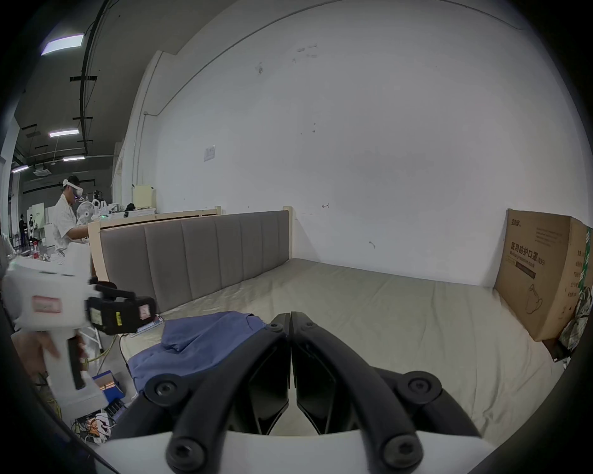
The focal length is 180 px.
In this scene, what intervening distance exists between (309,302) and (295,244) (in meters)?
0.639

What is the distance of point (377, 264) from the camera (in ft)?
3.467

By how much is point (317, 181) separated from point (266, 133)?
26.06 inches

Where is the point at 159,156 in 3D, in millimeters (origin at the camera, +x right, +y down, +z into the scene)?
(-2537, -1512, 2474)

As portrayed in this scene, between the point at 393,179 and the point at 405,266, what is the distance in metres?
0.534

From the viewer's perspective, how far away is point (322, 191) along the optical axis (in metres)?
1.186

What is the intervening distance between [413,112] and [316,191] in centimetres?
85.6

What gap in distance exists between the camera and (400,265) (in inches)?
38.62

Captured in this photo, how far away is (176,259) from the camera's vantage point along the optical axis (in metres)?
0.587

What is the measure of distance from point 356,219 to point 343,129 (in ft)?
1.996

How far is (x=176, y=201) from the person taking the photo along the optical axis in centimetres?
225.1

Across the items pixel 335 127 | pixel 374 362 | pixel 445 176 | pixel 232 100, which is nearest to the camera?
pixel 374 362

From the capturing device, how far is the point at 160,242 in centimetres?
53.0

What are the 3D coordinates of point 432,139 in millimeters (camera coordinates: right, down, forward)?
(801, -571, 748)

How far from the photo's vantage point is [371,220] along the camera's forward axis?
1045 millimetres

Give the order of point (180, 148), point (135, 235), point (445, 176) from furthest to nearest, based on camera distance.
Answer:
point (180, 148)
point (445, 176)
point (135, 235)

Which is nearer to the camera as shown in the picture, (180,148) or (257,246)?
(257,246)

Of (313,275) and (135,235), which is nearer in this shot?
(135,235)

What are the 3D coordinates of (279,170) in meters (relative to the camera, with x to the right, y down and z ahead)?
(-0.131, -0.517, 1.337)

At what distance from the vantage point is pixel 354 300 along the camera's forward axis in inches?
29.73

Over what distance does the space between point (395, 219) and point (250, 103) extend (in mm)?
1643

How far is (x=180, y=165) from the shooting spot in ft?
6.878

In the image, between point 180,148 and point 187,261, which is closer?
point 187,261
